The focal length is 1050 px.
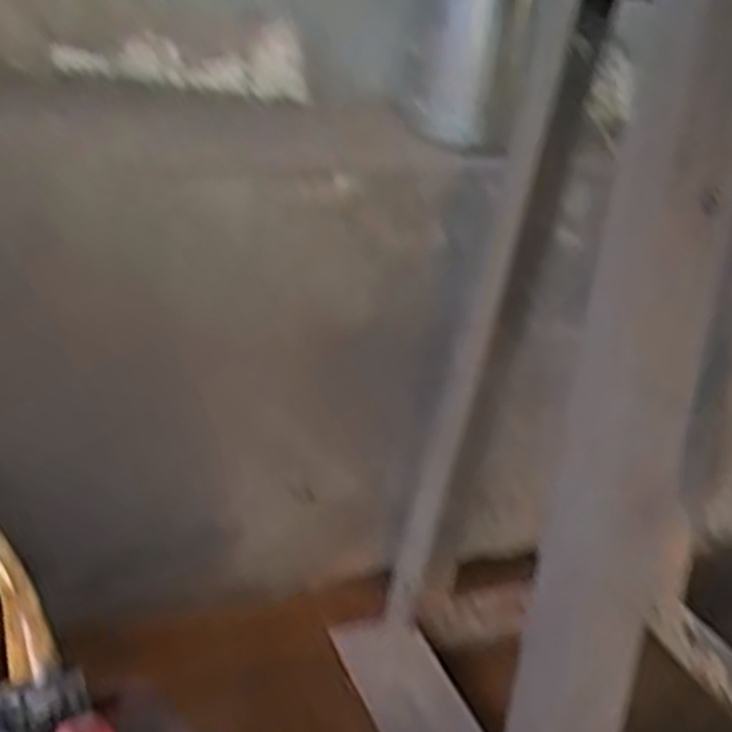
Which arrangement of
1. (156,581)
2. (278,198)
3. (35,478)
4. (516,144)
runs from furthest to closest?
1. (35,478)
2. (156,581)
3. (278,198)
4. (516,144)

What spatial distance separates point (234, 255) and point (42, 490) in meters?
0.480

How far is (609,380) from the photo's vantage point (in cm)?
80.7

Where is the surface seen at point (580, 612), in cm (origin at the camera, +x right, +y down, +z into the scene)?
(16.9, 19.5, 82.1)

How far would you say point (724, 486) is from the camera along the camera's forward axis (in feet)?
4.535

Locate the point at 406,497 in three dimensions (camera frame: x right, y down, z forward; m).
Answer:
(0.046, 0.146, 1.163)

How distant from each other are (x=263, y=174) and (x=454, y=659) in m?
0.537

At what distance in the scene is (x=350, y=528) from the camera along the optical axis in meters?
1.210

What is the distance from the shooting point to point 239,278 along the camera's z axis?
1093mm

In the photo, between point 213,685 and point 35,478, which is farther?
point 35,478

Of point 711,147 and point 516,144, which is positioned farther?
point 516,144

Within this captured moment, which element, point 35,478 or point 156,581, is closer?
point 156,581

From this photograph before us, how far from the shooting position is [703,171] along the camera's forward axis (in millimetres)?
727

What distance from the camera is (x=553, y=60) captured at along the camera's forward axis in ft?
2.785

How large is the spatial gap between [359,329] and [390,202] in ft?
0.549

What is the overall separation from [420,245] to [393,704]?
1.581 feet

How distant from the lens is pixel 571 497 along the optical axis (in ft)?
2.727

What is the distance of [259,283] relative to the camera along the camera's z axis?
3.628 ft

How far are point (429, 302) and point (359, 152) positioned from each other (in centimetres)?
17.5

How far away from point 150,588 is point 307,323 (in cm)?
32.8

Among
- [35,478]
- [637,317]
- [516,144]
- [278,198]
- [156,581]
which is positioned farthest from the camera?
[35,478]

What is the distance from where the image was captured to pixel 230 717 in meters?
1.001

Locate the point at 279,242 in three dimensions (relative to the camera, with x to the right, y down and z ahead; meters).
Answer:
(-0.085, -0.124, 1.056)
